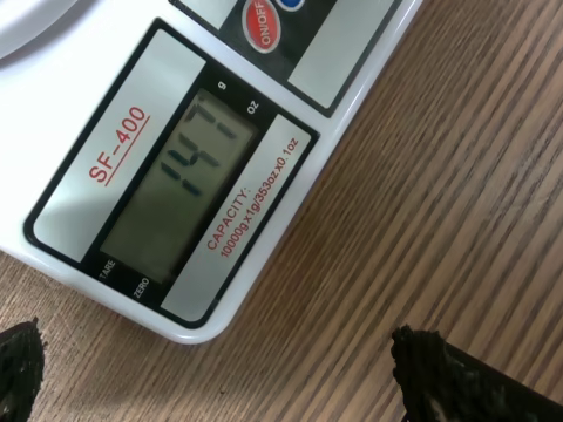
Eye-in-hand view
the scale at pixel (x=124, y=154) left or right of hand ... Left
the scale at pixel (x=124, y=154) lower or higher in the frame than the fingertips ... Higher
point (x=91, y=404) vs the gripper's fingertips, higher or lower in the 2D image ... Lower
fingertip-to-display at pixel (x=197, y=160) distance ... 1.9 in
